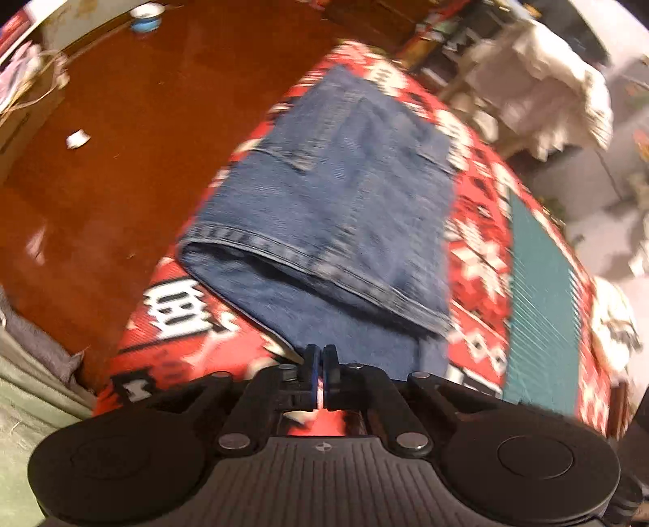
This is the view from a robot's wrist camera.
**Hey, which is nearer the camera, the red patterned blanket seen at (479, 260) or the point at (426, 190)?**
point at (426, 190)

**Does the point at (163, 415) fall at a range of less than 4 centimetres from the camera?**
No.

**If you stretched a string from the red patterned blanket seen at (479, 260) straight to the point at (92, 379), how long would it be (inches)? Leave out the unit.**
27.0

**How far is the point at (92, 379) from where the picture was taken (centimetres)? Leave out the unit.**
45.4

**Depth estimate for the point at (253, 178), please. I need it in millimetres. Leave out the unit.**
163

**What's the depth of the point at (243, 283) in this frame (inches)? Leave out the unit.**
6.3

